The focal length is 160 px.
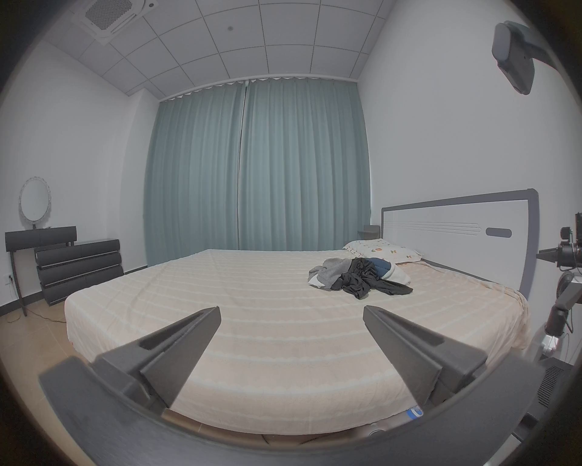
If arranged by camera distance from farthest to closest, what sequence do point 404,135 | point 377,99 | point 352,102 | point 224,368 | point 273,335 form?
point 352,102
point 377,99
point 404,135
point 273,335
point 224,368

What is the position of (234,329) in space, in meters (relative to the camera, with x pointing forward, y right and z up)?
(0.397, -0.161, -0.282)

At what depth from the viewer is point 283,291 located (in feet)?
2.17

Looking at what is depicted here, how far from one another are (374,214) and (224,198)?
1890 millimetres

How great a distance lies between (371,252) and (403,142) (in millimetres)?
1060

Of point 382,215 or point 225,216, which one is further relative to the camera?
point 225,216

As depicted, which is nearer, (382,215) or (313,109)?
(382,215)

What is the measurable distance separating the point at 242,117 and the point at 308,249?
197.8 cm

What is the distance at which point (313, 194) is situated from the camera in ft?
6.18

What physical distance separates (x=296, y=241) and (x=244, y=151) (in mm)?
1333

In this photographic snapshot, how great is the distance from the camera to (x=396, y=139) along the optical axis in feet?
3.94

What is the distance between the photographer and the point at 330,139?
183.7 cm

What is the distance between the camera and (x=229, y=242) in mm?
1913

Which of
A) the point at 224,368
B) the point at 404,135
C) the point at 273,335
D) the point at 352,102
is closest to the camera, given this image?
the point at 224,368

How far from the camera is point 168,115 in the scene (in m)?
1.78

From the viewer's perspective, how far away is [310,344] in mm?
347

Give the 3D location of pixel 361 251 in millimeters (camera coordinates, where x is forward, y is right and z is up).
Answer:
(1227, 593, -155)

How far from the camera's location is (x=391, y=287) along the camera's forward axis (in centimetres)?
60.2

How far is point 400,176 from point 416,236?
0.58 m

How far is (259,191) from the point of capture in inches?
73.96

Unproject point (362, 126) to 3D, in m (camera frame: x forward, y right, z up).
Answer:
(1.808, 1.011, 1.480)

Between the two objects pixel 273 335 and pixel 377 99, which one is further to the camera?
pixel 377 99

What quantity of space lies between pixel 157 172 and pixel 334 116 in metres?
2.71
